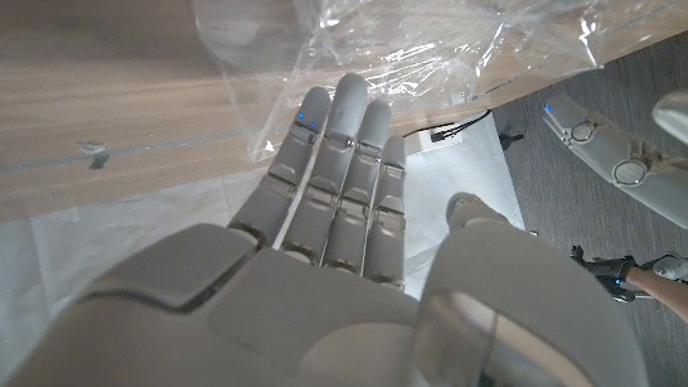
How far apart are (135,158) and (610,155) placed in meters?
0.362

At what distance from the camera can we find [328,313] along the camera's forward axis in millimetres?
64

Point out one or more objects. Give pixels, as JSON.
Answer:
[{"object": "wrap", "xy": [459, 29]}]

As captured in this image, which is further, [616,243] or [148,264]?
[616,243]

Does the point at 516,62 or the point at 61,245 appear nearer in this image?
the point at 516,62

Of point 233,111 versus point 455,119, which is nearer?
point 233,111

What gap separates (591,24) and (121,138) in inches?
14.94

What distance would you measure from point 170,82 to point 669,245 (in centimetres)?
189.1

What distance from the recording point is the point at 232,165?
43.6 centimetres

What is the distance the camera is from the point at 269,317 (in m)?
0.061

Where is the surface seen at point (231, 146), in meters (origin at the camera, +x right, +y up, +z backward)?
(-0.123, 0.047, -0.320)

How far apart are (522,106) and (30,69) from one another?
6.147 ft

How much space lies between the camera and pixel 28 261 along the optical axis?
0.397m

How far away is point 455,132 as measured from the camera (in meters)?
0.639

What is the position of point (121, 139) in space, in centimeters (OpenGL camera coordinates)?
(-15.7, 3.5, -21.2)

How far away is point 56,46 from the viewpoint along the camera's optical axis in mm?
107

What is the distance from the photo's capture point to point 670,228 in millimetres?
1161

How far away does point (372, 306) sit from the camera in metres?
0.066
